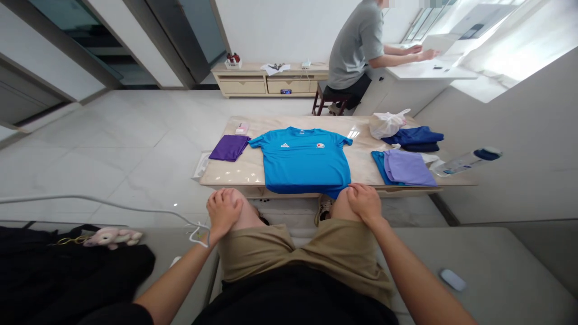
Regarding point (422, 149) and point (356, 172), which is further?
point (422, 149)

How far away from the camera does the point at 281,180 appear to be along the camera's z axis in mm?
668

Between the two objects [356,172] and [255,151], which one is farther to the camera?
[255,151]

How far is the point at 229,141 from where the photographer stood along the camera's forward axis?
828 mm

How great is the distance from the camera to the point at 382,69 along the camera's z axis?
963mm

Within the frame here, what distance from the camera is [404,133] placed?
2.681 ft

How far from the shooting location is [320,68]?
5.893 ft

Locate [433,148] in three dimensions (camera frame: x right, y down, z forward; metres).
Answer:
(0.834, -0.109, 0.796)

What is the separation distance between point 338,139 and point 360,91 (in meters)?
0.81

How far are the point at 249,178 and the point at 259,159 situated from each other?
2.38 meters

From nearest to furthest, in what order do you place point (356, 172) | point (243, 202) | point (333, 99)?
1. point (243, 202)
2. point (356, 172)
3. point (333, 99)

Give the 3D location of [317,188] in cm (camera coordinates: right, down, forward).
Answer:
(14.8, 16.2, 68.0)

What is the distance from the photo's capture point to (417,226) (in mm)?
932

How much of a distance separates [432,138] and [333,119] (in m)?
0.61

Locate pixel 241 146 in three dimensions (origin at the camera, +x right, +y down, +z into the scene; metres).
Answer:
(-0.262, -0.132, 0.818)

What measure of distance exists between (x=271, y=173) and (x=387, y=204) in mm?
945

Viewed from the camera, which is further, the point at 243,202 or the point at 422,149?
the point at 422,149

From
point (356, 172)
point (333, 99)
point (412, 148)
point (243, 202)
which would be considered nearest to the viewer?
point (243, 202)

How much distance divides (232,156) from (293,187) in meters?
0.39

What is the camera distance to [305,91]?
6.379ft

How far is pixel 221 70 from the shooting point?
5.654 feet

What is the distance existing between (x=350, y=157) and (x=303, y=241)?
1.928 ft

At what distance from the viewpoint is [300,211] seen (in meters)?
1.01
